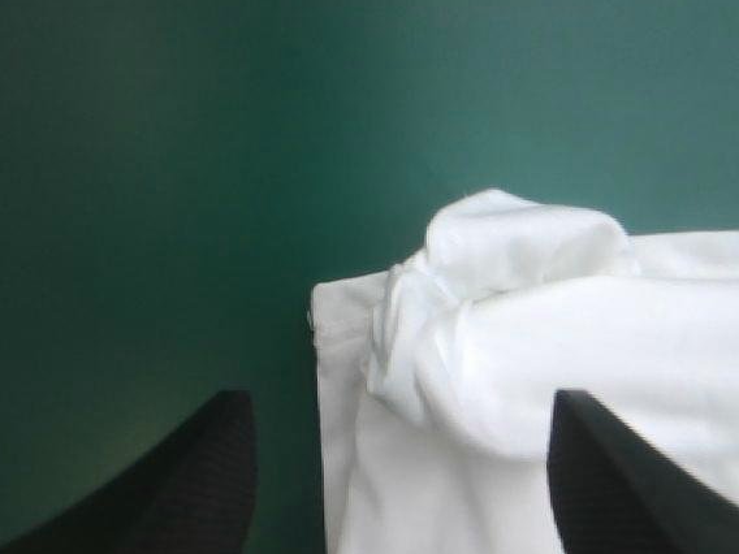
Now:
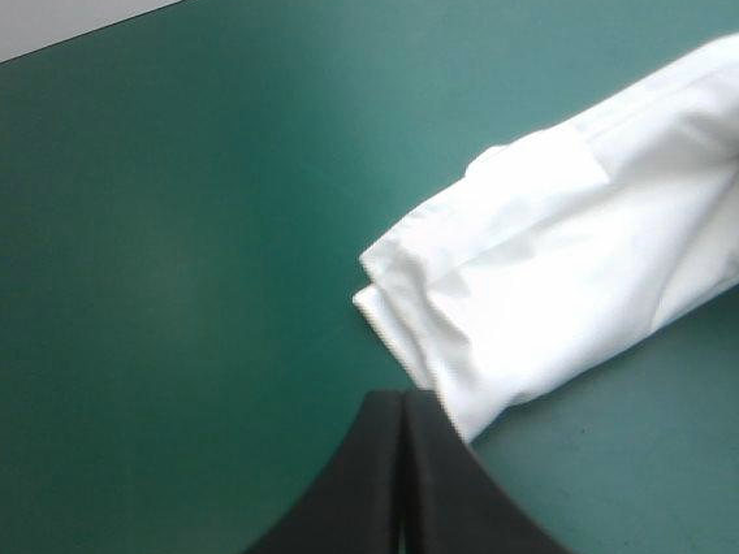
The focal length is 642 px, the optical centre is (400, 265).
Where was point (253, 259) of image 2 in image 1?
[209, 274]
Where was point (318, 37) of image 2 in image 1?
out of view
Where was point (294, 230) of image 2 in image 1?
[299, 234]
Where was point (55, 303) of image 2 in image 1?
out of view
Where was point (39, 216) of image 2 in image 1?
out of view
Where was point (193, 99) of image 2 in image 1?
out of view
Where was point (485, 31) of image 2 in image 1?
out of view
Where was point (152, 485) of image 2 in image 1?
out of view
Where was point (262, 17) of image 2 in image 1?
out of view
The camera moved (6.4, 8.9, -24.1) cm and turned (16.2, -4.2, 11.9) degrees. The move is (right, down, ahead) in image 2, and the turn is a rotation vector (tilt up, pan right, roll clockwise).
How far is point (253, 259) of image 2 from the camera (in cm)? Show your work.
In image 1: (209, 274)
Lens distortion: small
Corrected for the turn = (209, 274) rotated by (-16.2, 4.2, -11.9) degrees = (276, 495)
Disparity in y = 495 - 259 = 236 px
Pixels from centre = 495 - 265 = 230 px
Depth = (focal length · move down - pixels from centre · move ahead) / disparity = (642 · 8.9 - 230 · (-24.1)) / 236 = (5713.8 - (-5543)) / 236 = 11256.8 / 236 = 47.7 cm
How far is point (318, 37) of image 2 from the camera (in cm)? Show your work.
In image 1: out of view, so can't triangulate
Estimated depth ≈ 54.4 cm
